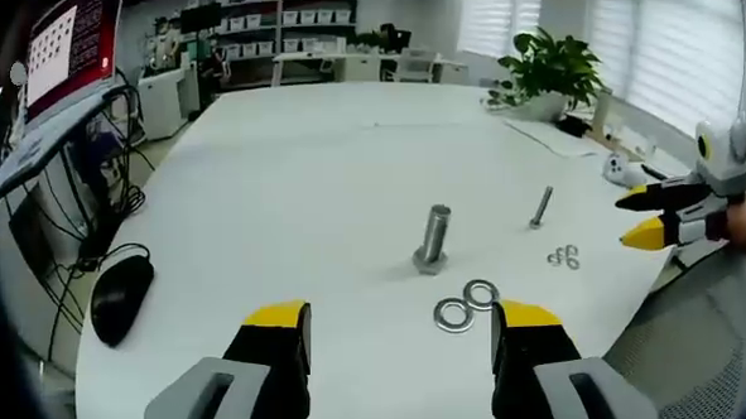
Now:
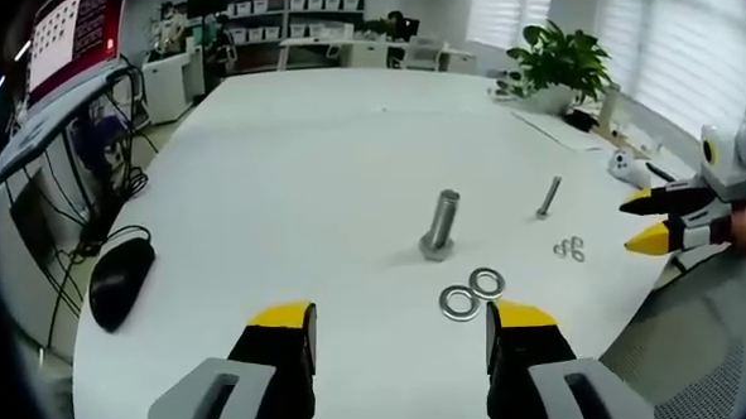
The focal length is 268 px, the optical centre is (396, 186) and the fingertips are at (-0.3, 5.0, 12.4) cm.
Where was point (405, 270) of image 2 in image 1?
[400, 285]
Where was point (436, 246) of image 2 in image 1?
[429, 260]
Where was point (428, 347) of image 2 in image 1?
[424, 359]
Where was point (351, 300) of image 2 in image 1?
[347, 314]
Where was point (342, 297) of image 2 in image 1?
[339, 309]
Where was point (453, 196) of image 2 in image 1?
[444, 211]
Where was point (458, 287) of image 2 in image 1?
[452, 299]
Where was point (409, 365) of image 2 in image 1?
[406, 376]
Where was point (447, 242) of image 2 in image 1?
[440, 256]
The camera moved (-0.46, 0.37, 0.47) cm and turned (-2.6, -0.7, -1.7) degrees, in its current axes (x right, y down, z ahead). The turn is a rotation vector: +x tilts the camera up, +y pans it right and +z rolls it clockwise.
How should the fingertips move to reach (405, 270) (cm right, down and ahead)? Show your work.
Match in image 1: (400, 285)
Lens distortion: small
Without the rotation = (400, 285) rotated by (2.6, 0.7, 1.7) degrees = (400, 272)
Disparity in x = 400 - 405 = -5 px, too small to triangulate
Depth by eye ≈ 23.4 cm
Right of the camera ≈ 0.8 cm
Down from the camera ≈ 7.6 cm
From the fingertips = (right, down, depth) - fingertips = (0.8, 7.6, 23.4) - (-0.3, 5.0, 12.4) = (1.1, 2.6, 11.0) cm
Would closing now pinch that exact spot? no
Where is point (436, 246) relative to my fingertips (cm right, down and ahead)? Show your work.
Match in image 1: (429, 260)
Lens distortion: small
Without the rotation = (429, 260) rotated by (2.6, 0.7, 1.7) degrees = (430, 248)
Disparity in x = 430 - 436 = -6 px, too small to triangulate
Depth by eye ≈ 24.5 cm
Right of the camera = (x - centre x) * depth / focal length = (436 - 396) * 24.5 / 268 = 3.7 cm
Down from the camera = (y - centre y) * depth / focal length = (246 - 186) * 24.5 / 268 = 5.5 cm
From the fingertips = (right, down, depth) - fingertips = (3.7, 5.5, 24.5) - (-0.3, 5.0, 12.4) = (4.0, 0.5, 12.1) cm
Would closing now pinch that exact spot? no
